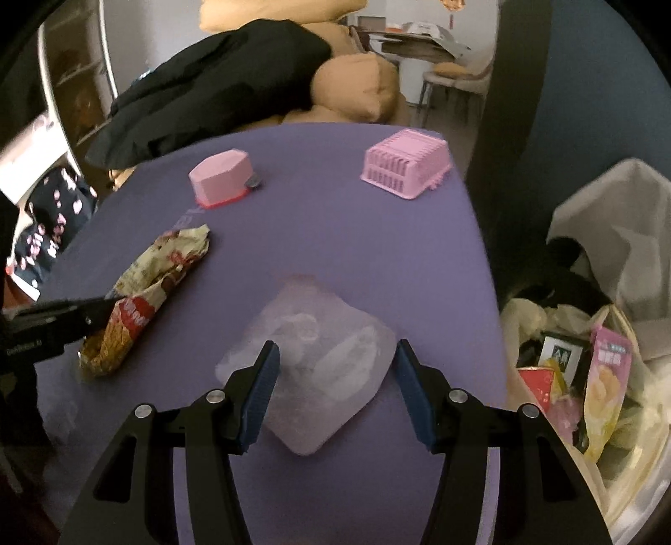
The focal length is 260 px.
Pick the farther one: pixel x=313, y=292 or pixel x=457, y=207.

pixel x=457, y=207

Pick the farther one: pixel x=424, y=492 or pixel x=157, y=309.

pixel x=157, y=309

Pick the farther one: pixel x=323, y=243 or pixel x=464, y=393.

pixel x=323, y=243

need distance pixel x=323, y=243 to pixel x=157, y=309

125 mm

Depth to pixel x=223, y=244, please.

190 mm

how far away is pixel x=457, y=207 from pixel x=313, y=292

143 mm

distance from pixel x=464, y=393 to pixel x=424, y=492?

58 mm

